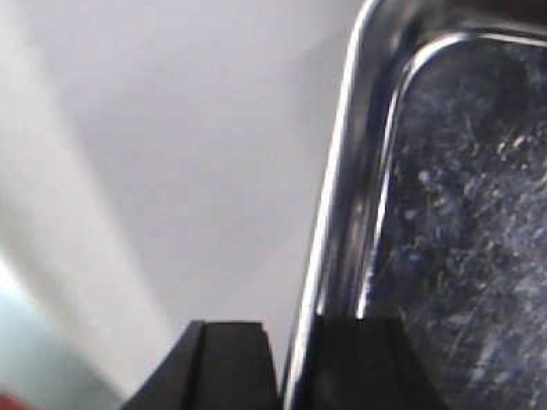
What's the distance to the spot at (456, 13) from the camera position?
Roughly 0.151 m

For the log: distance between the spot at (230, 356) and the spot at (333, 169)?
Roughly 0.044 m

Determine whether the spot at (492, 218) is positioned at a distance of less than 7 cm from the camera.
No

